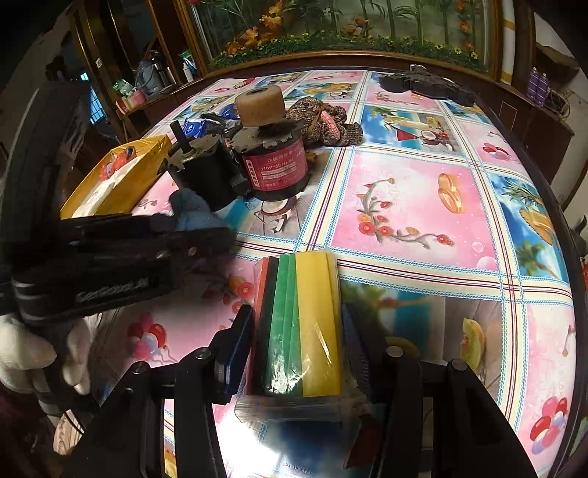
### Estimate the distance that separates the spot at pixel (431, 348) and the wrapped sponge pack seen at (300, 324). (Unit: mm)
77 millimeters

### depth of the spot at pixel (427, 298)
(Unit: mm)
121 millimeters

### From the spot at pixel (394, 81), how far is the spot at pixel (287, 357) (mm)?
459 millimeters

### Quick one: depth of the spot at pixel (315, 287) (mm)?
116 millimeters

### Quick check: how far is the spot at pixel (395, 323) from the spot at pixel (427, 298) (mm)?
26 millimeters

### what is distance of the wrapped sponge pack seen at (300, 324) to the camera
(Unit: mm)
105 millimeters

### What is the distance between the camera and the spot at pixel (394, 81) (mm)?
303 millimeters

